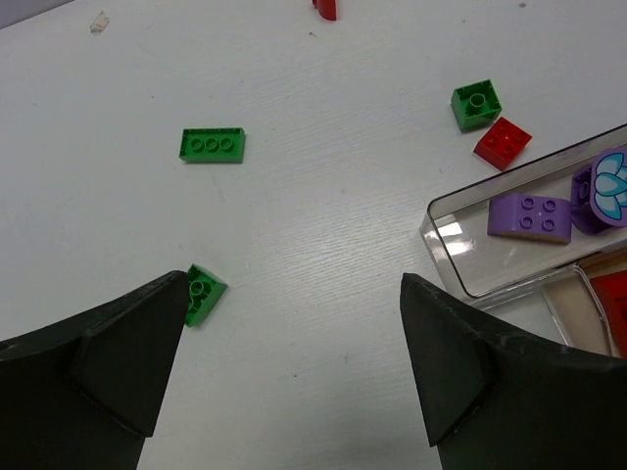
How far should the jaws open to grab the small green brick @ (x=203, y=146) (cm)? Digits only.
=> 3.5
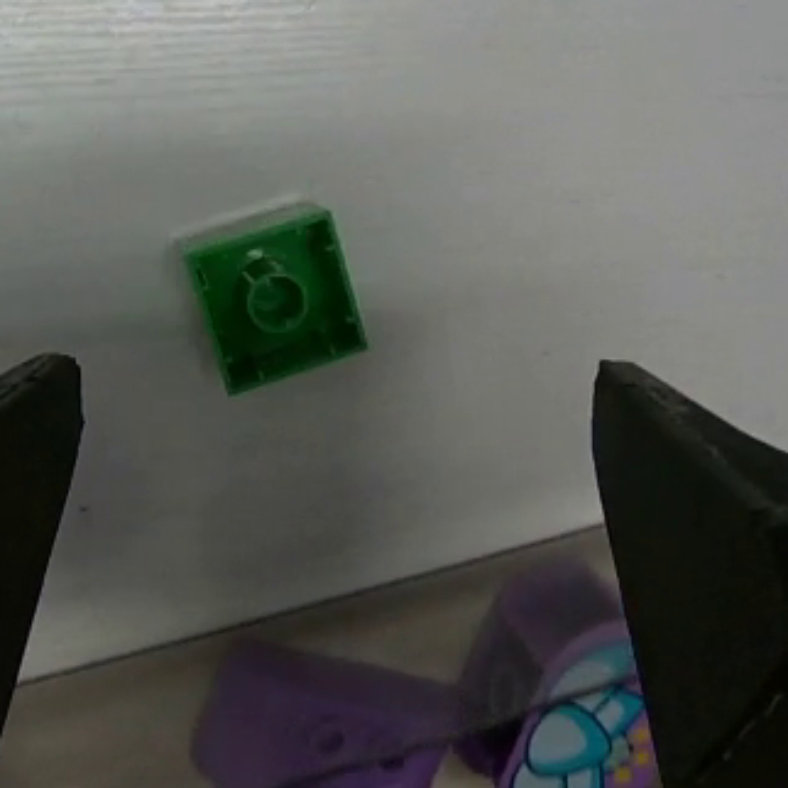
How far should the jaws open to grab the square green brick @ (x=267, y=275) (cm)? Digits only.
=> 3.1
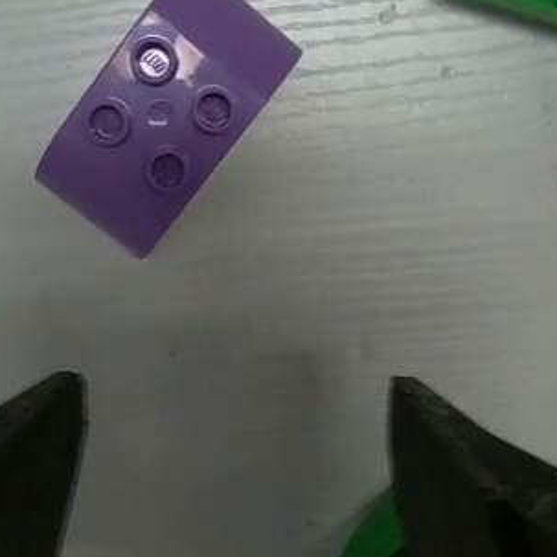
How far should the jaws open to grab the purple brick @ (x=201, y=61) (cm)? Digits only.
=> 3.1
